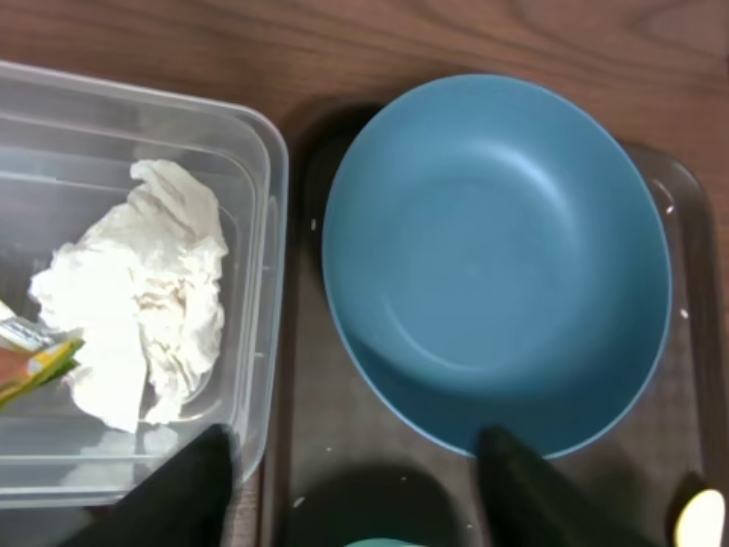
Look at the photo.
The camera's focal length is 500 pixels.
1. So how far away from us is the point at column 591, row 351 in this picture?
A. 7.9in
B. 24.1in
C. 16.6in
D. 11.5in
D
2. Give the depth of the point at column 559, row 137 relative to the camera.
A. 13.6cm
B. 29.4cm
B
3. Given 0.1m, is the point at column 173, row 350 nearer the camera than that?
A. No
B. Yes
A
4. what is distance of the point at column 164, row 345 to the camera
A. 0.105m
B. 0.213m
B
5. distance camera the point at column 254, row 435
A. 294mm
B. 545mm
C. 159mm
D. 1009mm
C
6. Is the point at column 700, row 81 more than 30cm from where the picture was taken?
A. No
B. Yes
B
